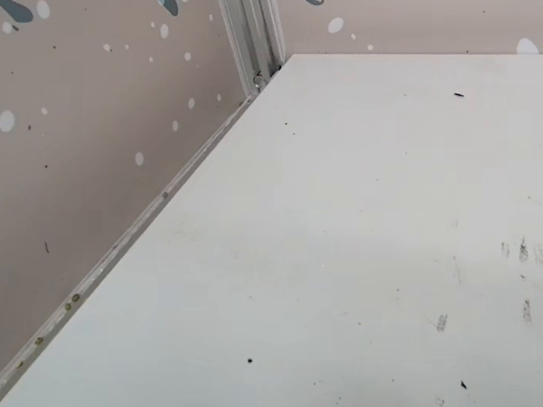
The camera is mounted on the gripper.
<question>How far back from the lens is the spot at pixel column 55, row 167? Roughly is fine. Don't use digits.</question>
<answer>three hundred eighty-five millimetres</answer>
<question>Who's farther from the camera here, the spot at pixel column 429, row 198 or the spot at pixel column 23, row 281?</question>
<answer>the spot at pixel column 23, row 281</answer>
<question>Which one is closer to the lens, the spot at pixel column 505, row 211 or the spot at pixel column 213, row 47, in this image?</question>
<answer>the spot at pixel column 505, row 211</answer>
